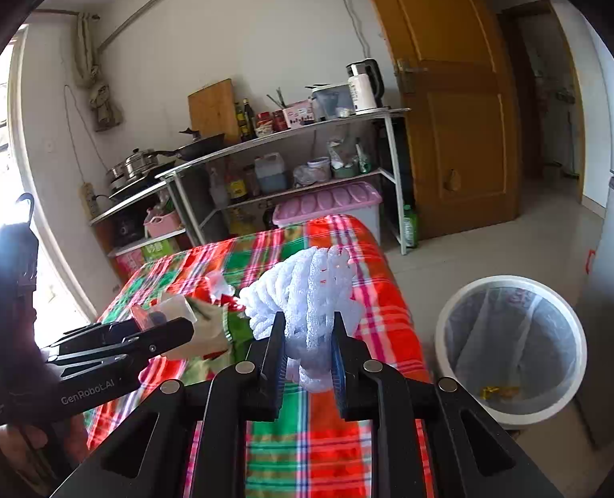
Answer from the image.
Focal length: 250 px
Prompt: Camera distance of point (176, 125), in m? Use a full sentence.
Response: The depth of point (176, 125) is 1.273 m.

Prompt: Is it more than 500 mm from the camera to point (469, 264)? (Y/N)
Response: Y

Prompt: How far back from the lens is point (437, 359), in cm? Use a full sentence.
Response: From where the picture was taken, point (437, 359) is about 23.4 cm away.

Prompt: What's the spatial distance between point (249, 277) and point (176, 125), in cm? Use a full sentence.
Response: The direct distance between point (249, 277) and point (176, 125) works out to 141.9 cm.

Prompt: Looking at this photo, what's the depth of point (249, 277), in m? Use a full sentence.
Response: From the viewpoint of this photo, point (249, 277) is 0.404 m away.

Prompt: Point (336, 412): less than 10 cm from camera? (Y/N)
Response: N

